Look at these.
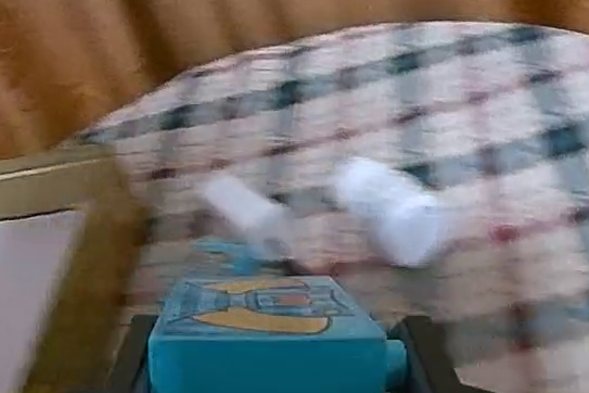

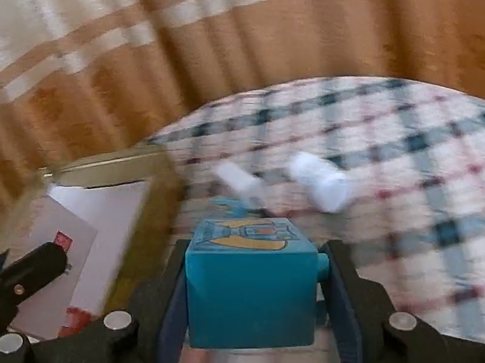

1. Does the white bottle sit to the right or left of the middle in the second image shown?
right
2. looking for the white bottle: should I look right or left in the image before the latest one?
right
